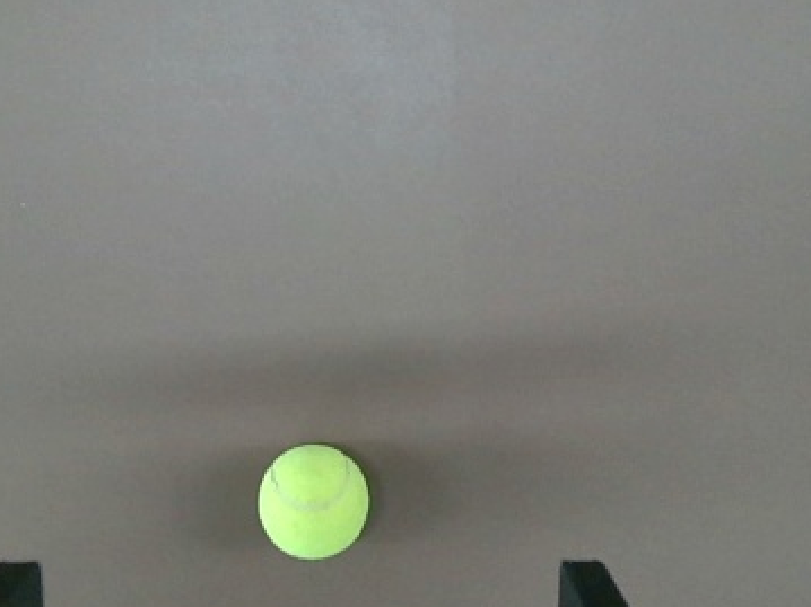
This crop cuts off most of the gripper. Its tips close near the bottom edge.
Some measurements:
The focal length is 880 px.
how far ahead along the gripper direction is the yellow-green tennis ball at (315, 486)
To be level with the yellow-green tennis ball at (315, 486), the gripper must still advance 32.5 cm.
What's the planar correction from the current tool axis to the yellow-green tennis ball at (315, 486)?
Aligning the claw with the yellow-green tennis ball at (315, 486) in gripper coordinates takes 1.5 cm left and 10.1 cm down.
